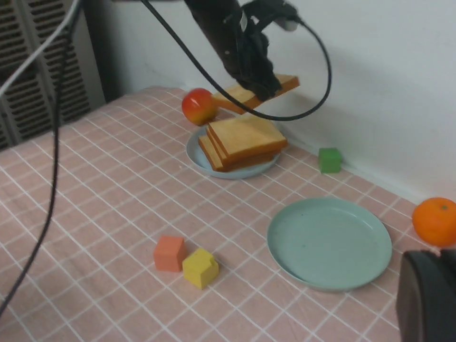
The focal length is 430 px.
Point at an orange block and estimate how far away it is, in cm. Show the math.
Location: (169, 251)
Edge pixels: (168, 270), (171, 236)
Apparent span = sqrt((171 - 168)^2 + (270 - 236)^2) = 34 px
Real span ≈ 4.8 cm
Distance = focal length * real span / apparent span = 430 * 4.8 / 34 = 60.7 cm
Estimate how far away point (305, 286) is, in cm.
60.6
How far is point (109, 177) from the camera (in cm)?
79.7
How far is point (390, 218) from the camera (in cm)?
71.5
